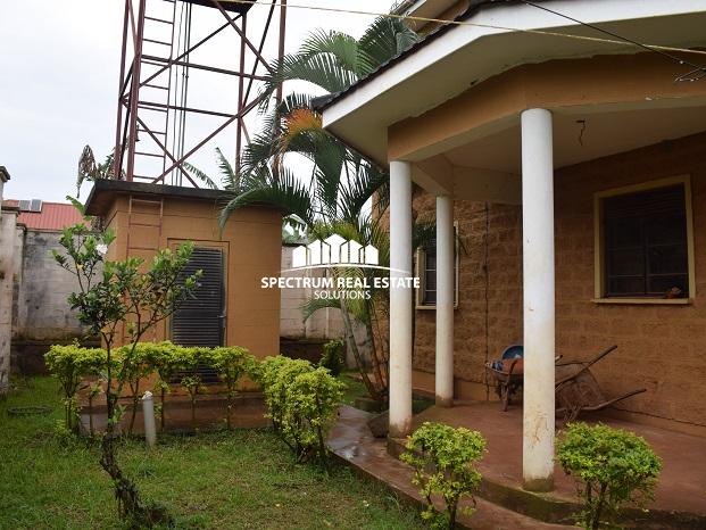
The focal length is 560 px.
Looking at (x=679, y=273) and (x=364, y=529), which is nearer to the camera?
(x=364, y=529)

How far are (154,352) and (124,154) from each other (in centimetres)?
474

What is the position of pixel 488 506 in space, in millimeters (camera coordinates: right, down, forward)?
(943, 1685, 3922)

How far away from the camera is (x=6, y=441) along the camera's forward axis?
5.86m

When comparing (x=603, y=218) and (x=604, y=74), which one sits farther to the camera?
(x=603, y=218)

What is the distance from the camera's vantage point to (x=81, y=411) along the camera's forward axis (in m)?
6.76

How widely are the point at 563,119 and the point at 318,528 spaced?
3.88m

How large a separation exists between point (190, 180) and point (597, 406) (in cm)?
667

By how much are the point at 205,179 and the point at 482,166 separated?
19.1 ft

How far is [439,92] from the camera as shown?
15.6ft

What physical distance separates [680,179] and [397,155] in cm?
277

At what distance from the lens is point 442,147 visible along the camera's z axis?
504cm

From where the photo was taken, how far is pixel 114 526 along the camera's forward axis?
12.4ft

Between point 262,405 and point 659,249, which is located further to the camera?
point 262,405

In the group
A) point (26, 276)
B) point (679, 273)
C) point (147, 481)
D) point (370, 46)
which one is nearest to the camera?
point (147, 481)

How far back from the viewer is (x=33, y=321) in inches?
444

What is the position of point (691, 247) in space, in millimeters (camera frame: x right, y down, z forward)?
(3232, -168, 5404)

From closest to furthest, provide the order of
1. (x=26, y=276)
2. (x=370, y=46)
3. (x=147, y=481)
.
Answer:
(x=147, y=481) < (x=370, y=46) < (x=26, y=276)

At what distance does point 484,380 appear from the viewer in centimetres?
756

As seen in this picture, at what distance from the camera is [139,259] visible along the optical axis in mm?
3785

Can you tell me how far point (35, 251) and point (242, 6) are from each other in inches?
261

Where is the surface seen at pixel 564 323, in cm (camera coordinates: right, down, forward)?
(249, 69, 664)

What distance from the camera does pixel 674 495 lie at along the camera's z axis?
3.66m
